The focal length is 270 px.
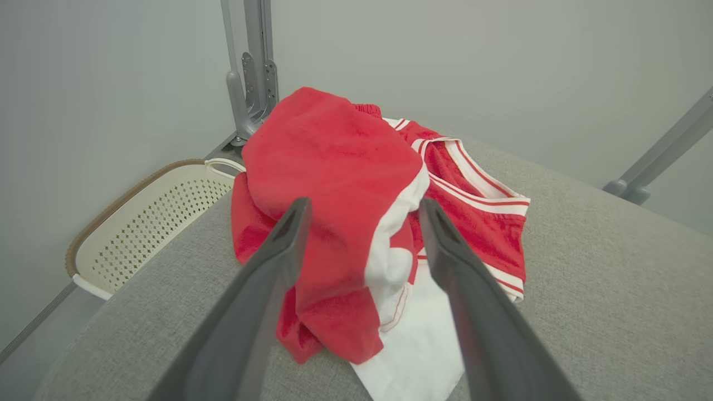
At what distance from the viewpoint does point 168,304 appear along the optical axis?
189 millimetres

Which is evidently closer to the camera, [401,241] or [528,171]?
[401,241]

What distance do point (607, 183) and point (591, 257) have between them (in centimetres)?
49.8

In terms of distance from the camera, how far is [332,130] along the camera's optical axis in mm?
219

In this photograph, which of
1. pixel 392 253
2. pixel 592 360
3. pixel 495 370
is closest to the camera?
pixel 495 370

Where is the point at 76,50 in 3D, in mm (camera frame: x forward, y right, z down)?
(328, -363, -183)

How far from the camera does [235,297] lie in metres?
0.07

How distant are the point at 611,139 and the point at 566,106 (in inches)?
4.78

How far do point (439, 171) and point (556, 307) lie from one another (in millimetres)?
151

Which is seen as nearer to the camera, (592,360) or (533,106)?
(592,360)

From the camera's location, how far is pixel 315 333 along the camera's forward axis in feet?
0.45

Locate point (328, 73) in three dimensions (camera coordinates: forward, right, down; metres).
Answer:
(0.631, -0.066, -0.277)

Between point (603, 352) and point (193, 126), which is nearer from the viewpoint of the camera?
point (603, 352)

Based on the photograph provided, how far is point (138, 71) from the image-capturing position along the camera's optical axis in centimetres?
41.9

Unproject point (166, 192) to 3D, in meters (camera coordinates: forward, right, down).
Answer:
(0.539, -0.383, 0.000)

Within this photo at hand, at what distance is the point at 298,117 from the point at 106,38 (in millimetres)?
353

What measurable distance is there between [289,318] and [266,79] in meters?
0.64

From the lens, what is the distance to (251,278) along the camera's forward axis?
0.07m

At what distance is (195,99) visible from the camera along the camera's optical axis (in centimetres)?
55.5

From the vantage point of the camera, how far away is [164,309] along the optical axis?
18.6cm

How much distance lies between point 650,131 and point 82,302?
3.636 feet

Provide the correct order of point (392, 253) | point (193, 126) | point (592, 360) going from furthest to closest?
1. point (193, 126)
2. point (592, 360)
3. point (392, 253)

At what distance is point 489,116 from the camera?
587mm
